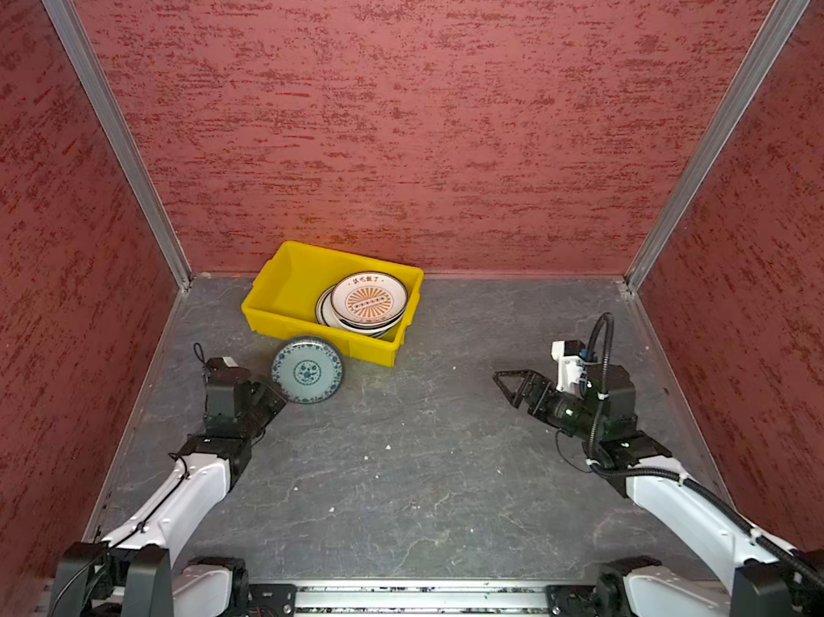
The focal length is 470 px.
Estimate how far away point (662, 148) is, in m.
1.007
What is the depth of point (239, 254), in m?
1.234
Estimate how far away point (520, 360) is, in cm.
108.9
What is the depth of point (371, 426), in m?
0.971
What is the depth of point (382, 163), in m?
1.023
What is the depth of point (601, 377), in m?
0.643
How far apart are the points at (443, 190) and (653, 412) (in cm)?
66.8
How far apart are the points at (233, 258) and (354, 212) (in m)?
0.363
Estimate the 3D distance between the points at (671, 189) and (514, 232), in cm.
35.9
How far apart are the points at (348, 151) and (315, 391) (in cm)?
50.7
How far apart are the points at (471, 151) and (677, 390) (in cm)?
72.8
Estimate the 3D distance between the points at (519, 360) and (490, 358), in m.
0.068
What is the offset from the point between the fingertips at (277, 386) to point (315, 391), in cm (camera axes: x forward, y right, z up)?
2.1, 7.0, -1.3
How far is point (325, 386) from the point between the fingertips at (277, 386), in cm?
9.2
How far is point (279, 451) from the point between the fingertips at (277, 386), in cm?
13.8
